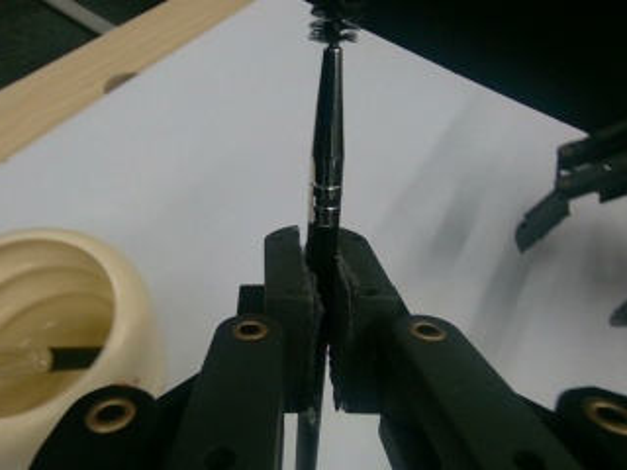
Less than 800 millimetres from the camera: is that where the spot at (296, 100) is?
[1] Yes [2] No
1
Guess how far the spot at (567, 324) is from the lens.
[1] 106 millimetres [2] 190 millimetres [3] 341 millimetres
3
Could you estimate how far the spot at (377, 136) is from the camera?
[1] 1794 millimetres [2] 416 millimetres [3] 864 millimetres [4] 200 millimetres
2
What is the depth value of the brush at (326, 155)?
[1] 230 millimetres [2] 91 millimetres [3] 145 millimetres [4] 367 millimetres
2
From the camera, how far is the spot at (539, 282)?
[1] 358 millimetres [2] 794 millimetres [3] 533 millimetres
1
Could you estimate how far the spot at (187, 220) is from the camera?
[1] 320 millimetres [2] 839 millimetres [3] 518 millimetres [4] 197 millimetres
1
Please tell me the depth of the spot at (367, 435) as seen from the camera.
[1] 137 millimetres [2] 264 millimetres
2
